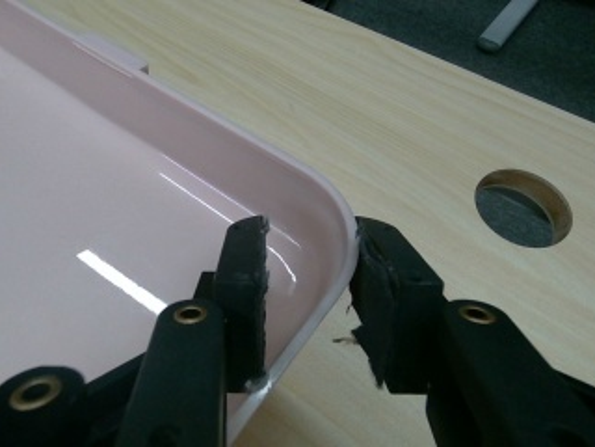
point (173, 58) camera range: 27.6 centimetres.
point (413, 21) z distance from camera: 137.2 centimetres.
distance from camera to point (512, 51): 131.0 centimetres.
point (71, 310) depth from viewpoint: 16.9 centimetres.
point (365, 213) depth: 22.0 centimetres.
